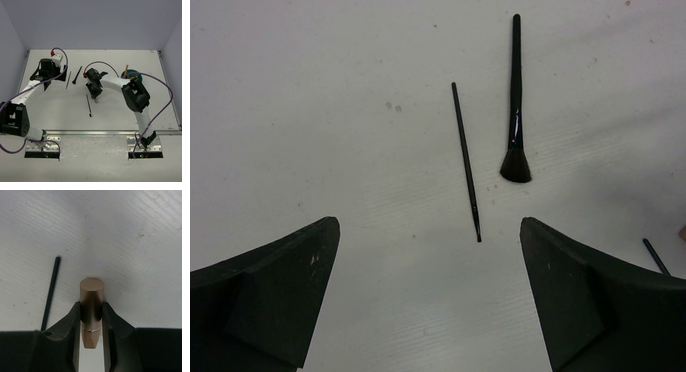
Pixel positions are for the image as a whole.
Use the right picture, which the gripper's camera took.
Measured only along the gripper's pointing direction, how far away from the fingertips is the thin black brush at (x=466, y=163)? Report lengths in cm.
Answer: Approximately 12.9 cm
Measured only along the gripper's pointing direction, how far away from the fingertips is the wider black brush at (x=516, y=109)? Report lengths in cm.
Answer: Approximately 16.9 cm
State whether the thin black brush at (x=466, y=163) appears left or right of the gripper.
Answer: Right
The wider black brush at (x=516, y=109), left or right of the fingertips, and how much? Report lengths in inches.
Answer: Right by 3.2 in
